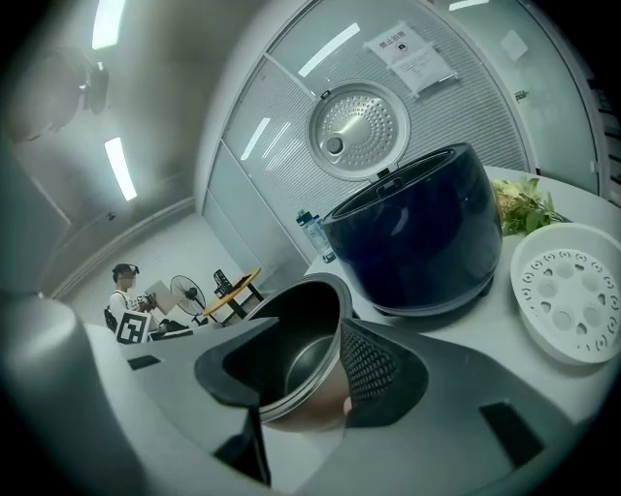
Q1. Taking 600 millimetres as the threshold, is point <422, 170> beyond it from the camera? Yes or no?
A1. no

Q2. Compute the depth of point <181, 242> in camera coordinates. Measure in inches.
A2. 104.2 inches

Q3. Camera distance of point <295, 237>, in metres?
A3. 1.696 metres

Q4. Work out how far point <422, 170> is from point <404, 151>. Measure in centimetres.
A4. 7.5 centimetres

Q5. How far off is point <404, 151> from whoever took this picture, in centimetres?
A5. 26.7 centimetres

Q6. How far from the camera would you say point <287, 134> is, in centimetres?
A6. 104.8 centimetres

